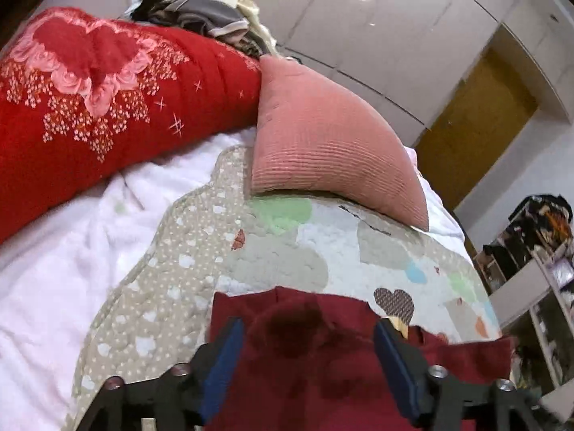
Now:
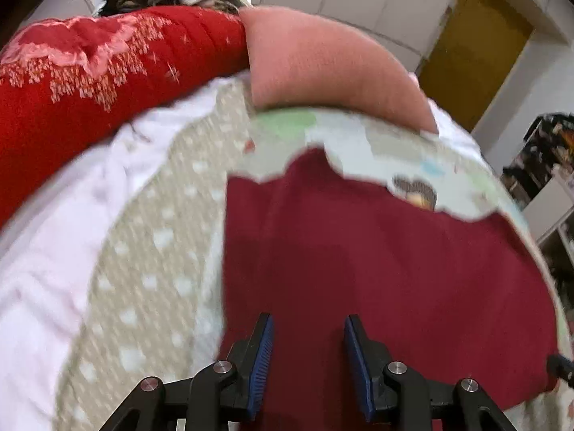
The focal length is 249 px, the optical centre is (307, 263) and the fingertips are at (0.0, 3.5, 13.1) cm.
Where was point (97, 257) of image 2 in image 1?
[80, 349]
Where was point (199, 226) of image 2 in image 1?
[181, 338]
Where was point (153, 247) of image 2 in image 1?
[135, 353]
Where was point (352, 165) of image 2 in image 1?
[337, 271]
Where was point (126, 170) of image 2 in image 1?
[112, 243]
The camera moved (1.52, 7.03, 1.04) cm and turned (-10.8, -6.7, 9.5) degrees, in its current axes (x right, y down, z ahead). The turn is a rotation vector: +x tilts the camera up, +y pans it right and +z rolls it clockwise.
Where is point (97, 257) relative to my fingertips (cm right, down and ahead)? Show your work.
Match in image 1: (80, 349)
Lens distortion: too large to triangulate
Estimated depth ≈ 13.9 cm
Right of the camera ≈ -16.0 cm
Down from the camera ≈ -0.5 cm
Offset = (right, down, depth) − fingertips = (-16.0, -0.5, 13.9) − (0.0, 3.5, 13.1) = (-16.0, -4.0, 0.8) cm
Between the fingers? no
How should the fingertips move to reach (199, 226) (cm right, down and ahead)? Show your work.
Match in image 1: (181, 338)
Lens distortion: too large to triangulate
Estimated depth ≈ 18.8 cm
Right of the camera ≈ -8.8 cm
Down from the camera ≈ -3.0 cm
Offset = (right, down, depth) − fingertips = (-8.8, -3.0, 18.8) − (0.0, 3.5, 13.1) = (-8.8, -6.5, 5.7) cm
Between the fingers? no
